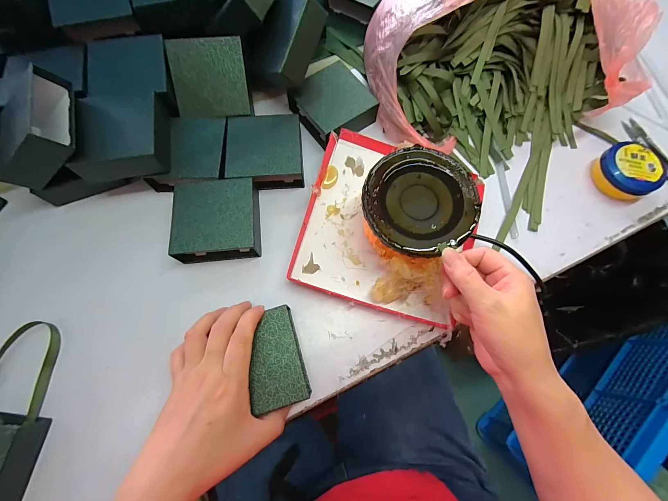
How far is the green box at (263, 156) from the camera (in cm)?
38.4
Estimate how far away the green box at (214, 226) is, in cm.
35.1
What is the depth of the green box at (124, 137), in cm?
33.9
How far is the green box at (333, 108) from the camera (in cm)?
40.6
